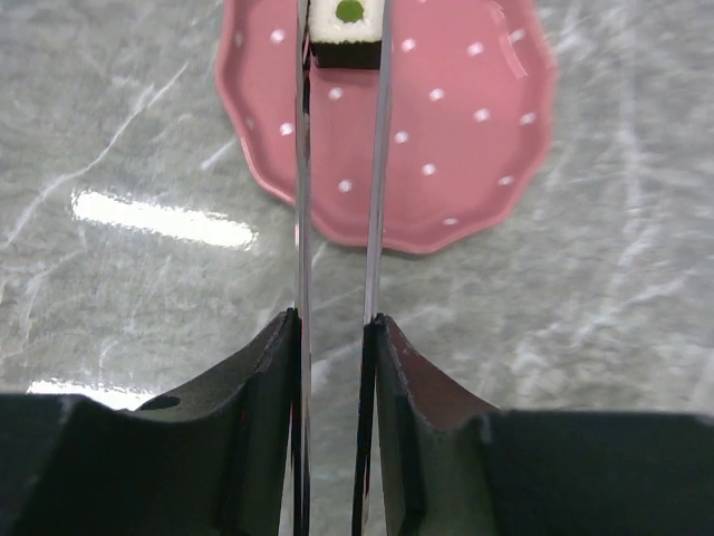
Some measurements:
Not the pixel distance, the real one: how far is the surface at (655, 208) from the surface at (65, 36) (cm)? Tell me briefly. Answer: ~38.2 cm
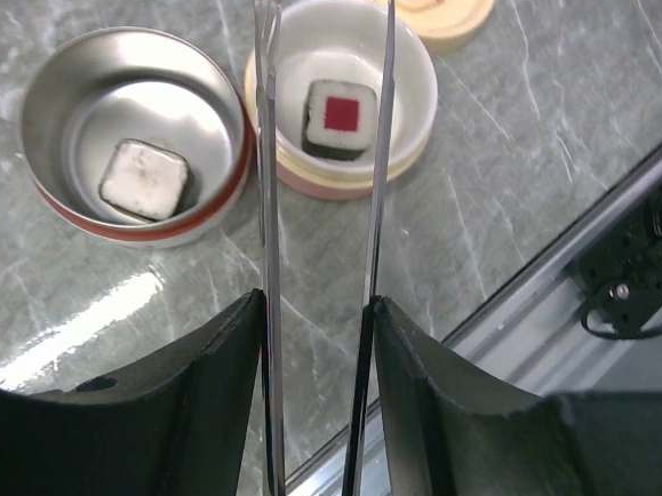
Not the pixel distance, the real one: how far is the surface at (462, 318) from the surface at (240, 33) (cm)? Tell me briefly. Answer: ~24.9 cm
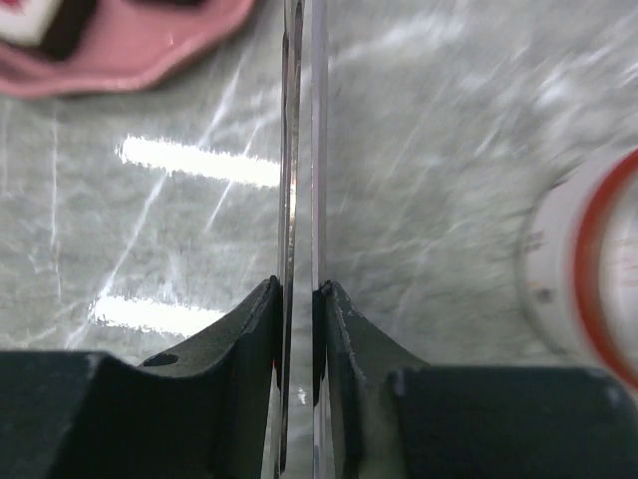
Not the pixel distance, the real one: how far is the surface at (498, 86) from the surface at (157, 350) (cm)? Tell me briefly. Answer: ~21.7 cm
